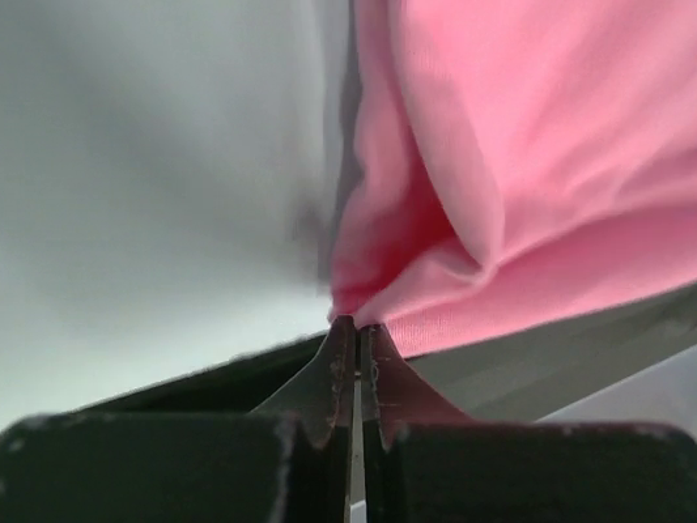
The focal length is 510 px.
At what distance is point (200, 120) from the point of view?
0.114 meters

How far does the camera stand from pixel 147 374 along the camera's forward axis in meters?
0.160

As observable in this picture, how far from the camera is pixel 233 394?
0.185m

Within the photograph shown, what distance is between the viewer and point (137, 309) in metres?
0.141

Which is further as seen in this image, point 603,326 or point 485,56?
point 603,326

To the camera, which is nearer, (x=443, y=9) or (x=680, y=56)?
(x=443, y=9)

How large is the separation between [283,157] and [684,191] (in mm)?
174

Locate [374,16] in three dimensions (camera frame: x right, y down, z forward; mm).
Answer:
(6, -56, 116)

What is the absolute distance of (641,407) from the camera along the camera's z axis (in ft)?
1.396

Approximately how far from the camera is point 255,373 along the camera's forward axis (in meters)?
0.182

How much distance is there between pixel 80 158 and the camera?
108 mm

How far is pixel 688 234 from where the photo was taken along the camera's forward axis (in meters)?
0.224

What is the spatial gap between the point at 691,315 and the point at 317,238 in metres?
0.296

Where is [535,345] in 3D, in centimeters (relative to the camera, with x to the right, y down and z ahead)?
(9.5, 4.2, 25.8)

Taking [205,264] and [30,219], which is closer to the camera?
[30,219]

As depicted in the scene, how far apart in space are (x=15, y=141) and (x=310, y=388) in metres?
0.075

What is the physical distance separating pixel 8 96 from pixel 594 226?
19.7cm
